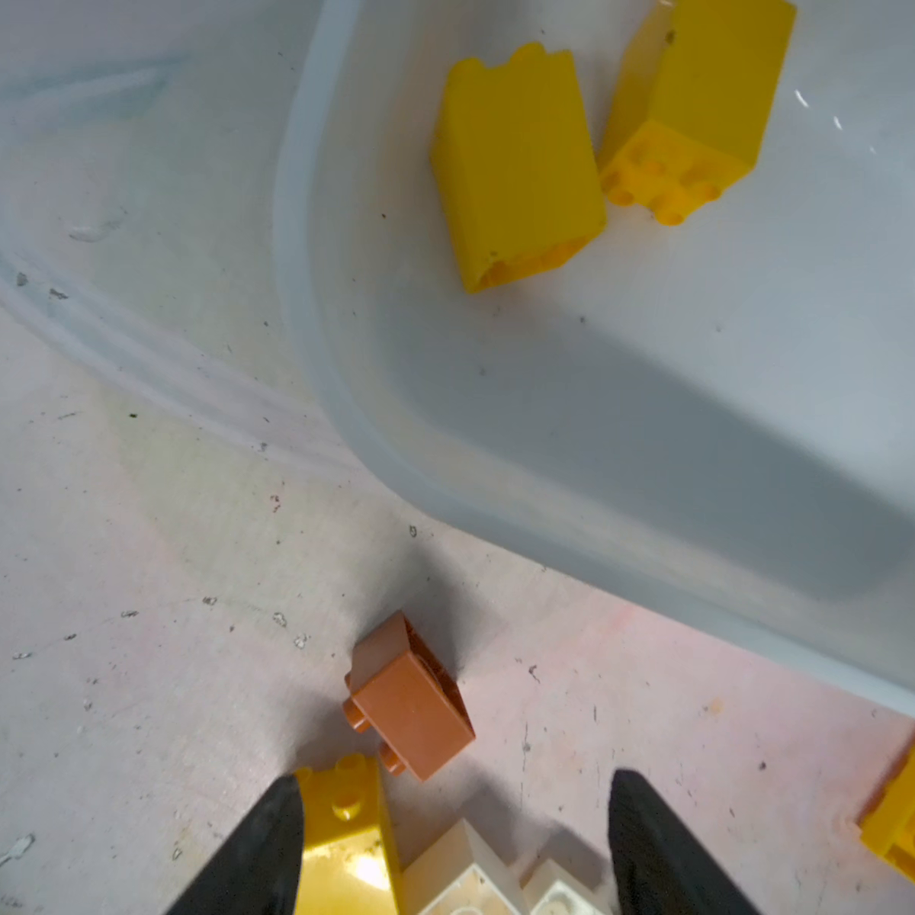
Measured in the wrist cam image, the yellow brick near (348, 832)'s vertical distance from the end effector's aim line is 0.050 meters down.
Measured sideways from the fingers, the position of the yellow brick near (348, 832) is 0.028 meters to the left.
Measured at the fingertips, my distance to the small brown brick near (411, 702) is 0.045 meters.
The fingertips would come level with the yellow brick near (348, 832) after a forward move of 0.027 meters.
